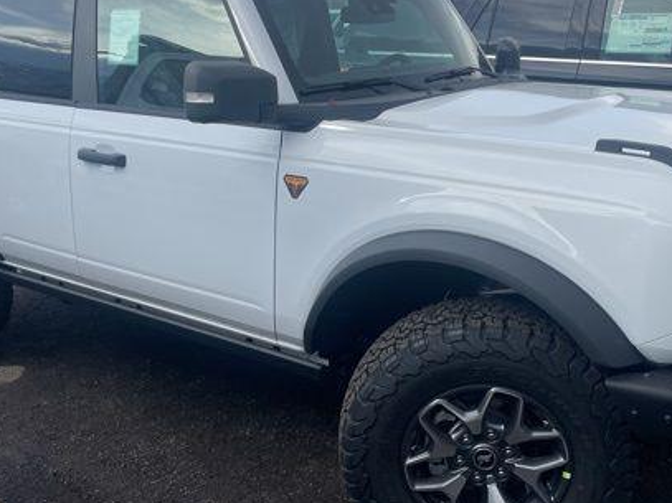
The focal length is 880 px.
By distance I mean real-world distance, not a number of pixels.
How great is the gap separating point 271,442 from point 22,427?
1075 mm

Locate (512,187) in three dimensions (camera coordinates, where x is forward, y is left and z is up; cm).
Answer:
(251, -50, 18)

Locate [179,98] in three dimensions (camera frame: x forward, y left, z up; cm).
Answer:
(331, 59, 58)

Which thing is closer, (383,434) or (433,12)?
(383,434)

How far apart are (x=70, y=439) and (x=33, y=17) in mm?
1842

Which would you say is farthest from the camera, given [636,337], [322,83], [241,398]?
[241,398]

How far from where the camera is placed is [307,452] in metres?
3.50

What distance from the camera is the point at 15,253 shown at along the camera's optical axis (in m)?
4.06

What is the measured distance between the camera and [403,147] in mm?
2723

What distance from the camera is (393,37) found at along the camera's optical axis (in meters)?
3.64

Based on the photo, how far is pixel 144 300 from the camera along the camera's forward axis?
357cm

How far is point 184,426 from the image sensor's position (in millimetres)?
3719

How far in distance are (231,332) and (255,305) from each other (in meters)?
0.20

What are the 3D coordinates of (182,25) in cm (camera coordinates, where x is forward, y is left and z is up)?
(334, 59, 87)

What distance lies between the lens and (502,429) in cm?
263

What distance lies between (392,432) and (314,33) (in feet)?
5.00

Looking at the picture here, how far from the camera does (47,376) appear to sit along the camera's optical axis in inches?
168

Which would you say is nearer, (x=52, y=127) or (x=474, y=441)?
(x=474, y=441)

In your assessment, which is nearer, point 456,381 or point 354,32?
point 456,381

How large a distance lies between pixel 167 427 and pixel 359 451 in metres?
1.25

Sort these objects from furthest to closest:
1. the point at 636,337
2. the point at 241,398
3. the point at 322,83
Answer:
1. the point at 241,398
2. the point at 322,83
3. the point at 636,337

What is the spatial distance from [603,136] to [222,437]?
6.38 feet

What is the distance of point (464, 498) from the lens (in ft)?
9.12
